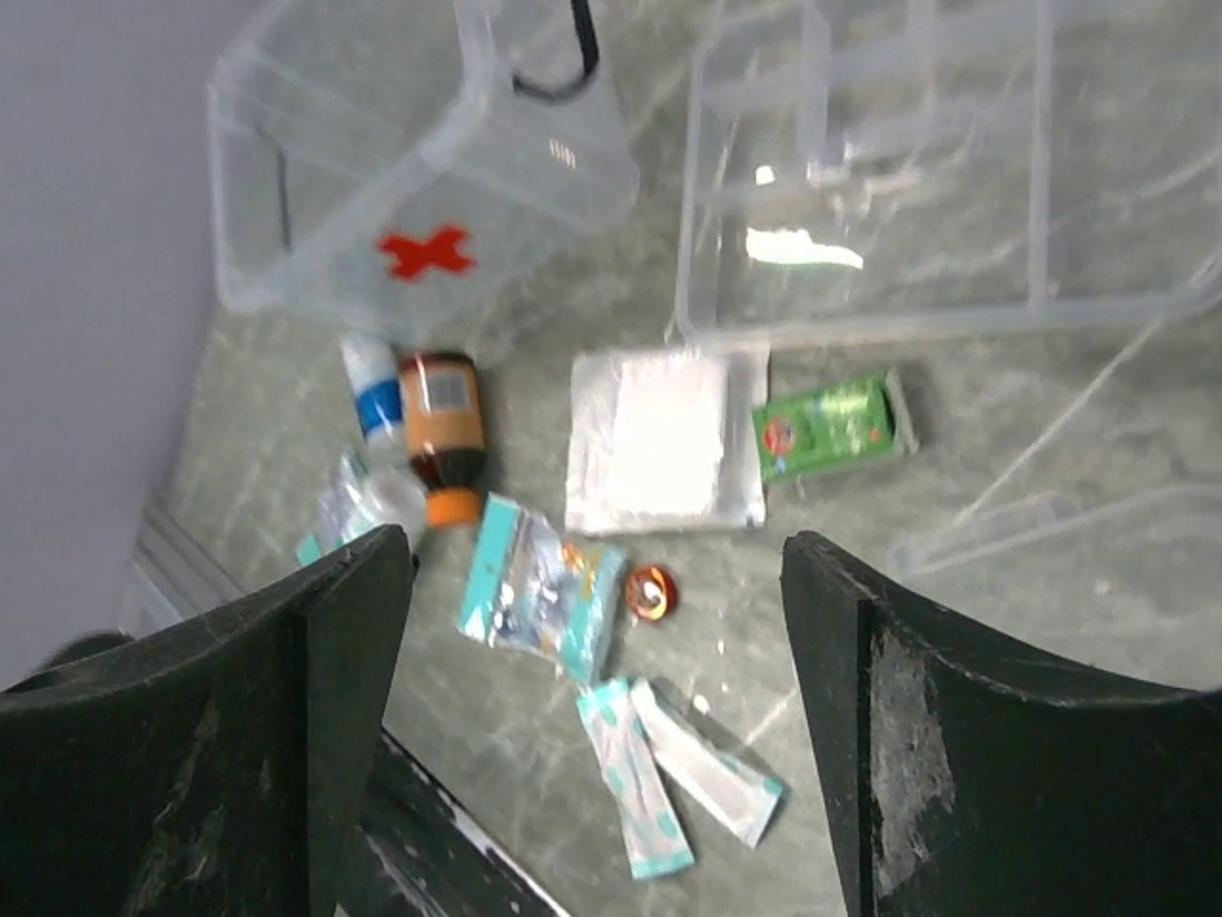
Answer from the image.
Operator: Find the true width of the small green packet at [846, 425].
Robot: 3.2 cm
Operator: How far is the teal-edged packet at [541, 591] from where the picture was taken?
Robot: 39.5 cm
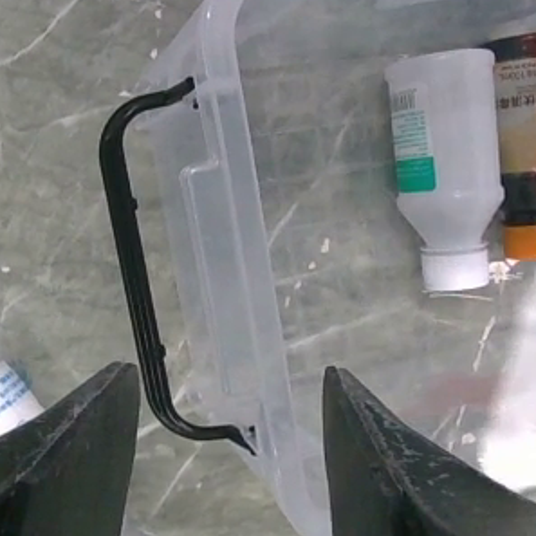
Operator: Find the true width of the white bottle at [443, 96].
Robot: 4.3 cm
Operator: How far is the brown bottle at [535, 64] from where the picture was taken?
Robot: 29.8 cm
